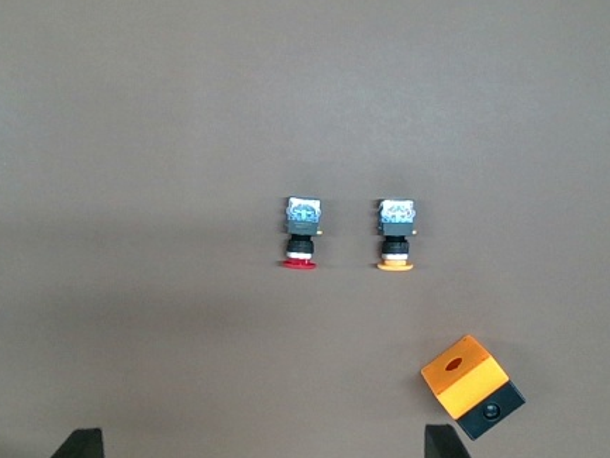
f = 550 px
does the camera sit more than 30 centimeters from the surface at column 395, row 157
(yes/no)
yes
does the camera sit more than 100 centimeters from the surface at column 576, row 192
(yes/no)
no
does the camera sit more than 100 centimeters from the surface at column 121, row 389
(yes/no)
no
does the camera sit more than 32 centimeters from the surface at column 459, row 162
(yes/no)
yes
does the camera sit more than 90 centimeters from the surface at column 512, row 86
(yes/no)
no
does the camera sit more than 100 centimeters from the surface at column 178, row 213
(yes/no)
no
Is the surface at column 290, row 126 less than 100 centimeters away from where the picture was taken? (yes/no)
yes
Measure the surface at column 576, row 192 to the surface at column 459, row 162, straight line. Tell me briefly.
13.7 centimeters
